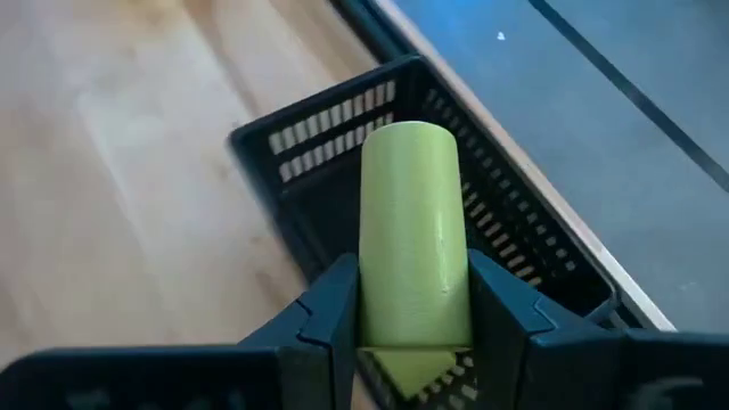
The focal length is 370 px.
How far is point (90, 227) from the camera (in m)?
0.202
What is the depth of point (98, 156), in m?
0.218
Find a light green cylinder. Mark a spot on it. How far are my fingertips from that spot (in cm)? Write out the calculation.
Where the fingertips would meet: at (408, 269), depth ≈ 10.9 cm
Light green cylinder: at (414, 260), depth ≈ 9.3 cm
Ahead = object depth − fingertip depth = 9.3 − 10.9 = -1.6 cm
Right of the fingertips ≈ 0.0 cm
Down from the fingertips ≈ -0.5 cm
Total distance = √(ahead² + right² + down²) = √((-1.6)² + 0.0² + (-0.5)²) = 1.7 cm
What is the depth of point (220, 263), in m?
0.201
